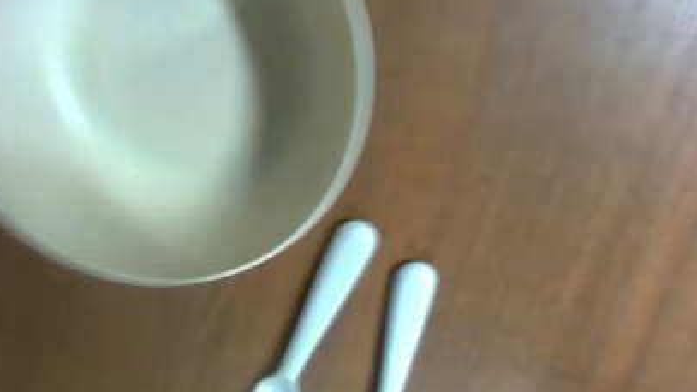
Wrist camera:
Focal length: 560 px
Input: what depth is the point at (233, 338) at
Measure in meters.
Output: 0.32 m
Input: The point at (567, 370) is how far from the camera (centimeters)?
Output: 33 cm
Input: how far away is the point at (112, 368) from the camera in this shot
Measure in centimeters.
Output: 32 cm
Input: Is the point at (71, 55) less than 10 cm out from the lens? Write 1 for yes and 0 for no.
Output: 0
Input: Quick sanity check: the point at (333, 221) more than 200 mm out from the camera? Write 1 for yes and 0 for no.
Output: 1
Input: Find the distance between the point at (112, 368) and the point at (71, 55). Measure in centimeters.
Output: 18 cm
